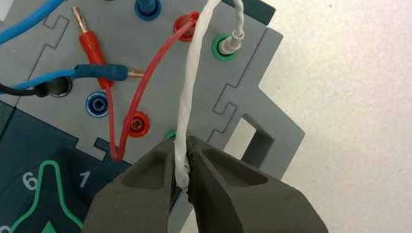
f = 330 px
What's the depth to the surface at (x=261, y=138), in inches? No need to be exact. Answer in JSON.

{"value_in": 8}

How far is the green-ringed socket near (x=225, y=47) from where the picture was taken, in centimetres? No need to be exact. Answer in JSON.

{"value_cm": 16}

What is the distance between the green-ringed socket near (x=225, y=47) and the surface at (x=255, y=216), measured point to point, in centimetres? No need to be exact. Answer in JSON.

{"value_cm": 10}

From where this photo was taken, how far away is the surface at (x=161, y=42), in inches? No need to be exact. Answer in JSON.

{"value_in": 7}

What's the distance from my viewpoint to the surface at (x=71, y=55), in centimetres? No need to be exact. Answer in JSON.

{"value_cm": 16}

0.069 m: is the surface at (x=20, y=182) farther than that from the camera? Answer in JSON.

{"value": true}

